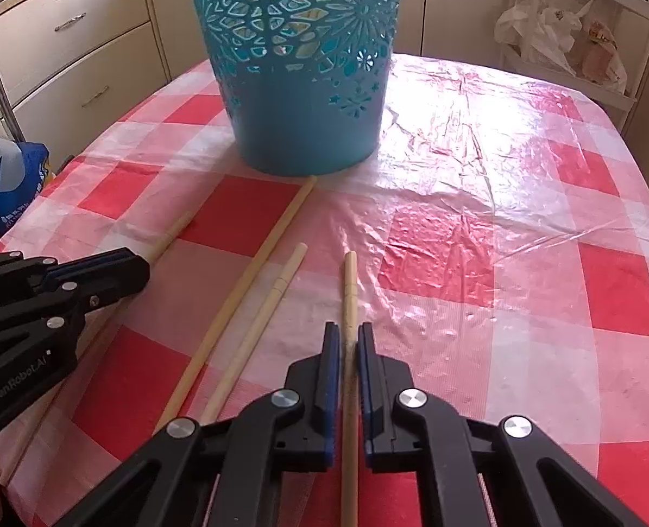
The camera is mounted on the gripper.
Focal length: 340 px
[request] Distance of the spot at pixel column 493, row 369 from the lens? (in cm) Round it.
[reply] 12 centimeters.
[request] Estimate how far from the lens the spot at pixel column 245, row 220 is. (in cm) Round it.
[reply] 18 centimeters.
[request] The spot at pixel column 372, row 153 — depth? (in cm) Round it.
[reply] 21 centimeters.
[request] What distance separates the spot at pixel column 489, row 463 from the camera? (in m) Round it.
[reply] 0.06 meters.
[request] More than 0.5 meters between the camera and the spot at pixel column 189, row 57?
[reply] Yes.
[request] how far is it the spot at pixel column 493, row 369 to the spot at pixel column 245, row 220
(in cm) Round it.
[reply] 14 centimeters.
